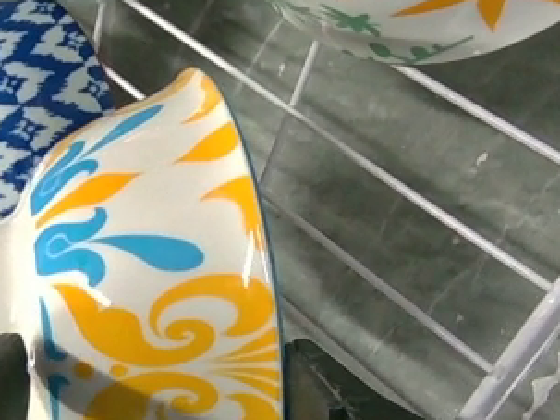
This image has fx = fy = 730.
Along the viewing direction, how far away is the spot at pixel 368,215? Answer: Around 24.6 centimetres.
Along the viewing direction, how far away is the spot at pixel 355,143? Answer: Around 24.4 centimetres.
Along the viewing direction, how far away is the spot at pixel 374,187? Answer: Around 24.3 centimetres.
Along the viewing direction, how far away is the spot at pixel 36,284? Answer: Around 14.0 centimetres.
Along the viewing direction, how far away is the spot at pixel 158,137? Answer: Around 14.6 centimetres.
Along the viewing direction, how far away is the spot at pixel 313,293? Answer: Around 26.7 centimetres.
